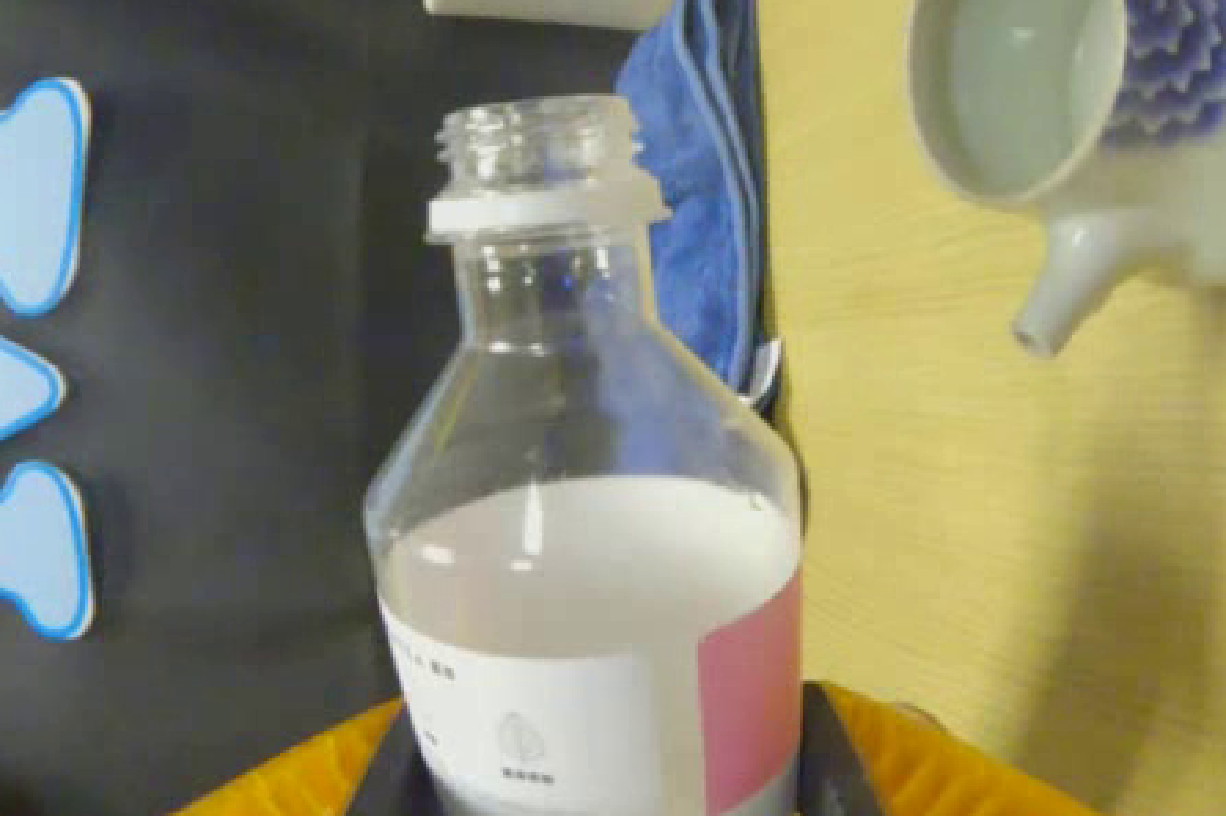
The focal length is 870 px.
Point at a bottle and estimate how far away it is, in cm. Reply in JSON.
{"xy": [581, 495], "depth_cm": 9.3}
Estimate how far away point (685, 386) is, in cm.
10.5
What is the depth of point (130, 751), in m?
0.44
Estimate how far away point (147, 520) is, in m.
0.45
